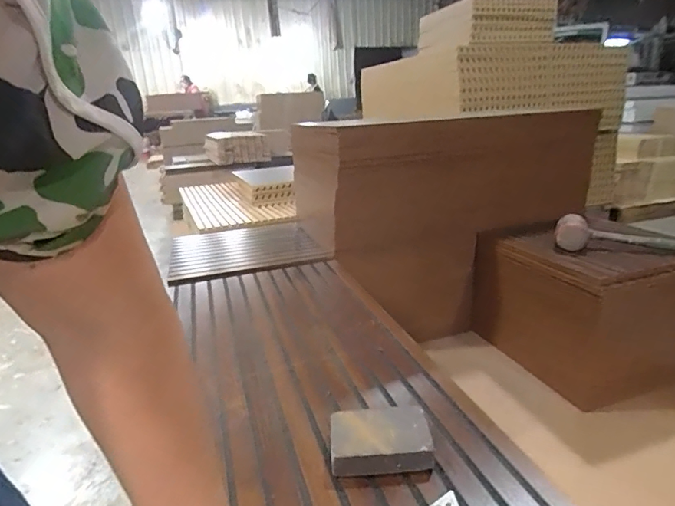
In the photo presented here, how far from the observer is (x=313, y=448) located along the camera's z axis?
466 millimetres

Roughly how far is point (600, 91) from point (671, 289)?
69.78 inches

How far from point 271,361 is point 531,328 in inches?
27.65

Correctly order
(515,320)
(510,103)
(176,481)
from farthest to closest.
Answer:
1. (510,103)
2. (515,320)
3. (176,481)

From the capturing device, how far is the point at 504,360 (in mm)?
1106

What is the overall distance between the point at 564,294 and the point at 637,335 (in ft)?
0.52

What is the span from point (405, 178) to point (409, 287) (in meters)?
0.32

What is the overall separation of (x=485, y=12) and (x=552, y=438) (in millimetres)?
2105

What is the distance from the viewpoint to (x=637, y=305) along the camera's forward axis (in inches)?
34.27

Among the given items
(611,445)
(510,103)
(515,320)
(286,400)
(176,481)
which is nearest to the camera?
(176,481)

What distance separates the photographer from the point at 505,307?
1091 mm

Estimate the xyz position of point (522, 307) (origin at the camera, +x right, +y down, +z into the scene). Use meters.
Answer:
(0.443, 0.131, 1.058)

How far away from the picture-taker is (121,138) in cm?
20.1

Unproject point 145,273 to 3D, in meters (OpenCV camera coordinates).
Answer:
(-0.114, 0.012, 0.268)

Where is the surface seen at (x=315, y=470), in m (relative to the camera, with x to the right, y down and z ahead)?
(-0.021, 0.213, 0.438)

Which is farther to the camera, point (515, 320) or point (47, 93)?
point (515, 320)

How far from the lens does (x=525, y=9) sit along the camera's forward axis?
2213 millimetres

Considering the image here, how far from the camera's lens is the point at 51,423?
1.20 m

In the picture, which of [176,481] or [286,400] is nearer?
[176,481]

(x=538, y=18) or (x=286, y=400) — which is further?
(x=538, y=18)

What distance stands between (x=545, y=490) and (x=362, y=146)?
2.463 feet

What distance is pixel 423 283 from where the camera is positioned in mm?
1180

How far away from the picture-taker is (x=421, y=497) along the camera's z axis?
0.40m
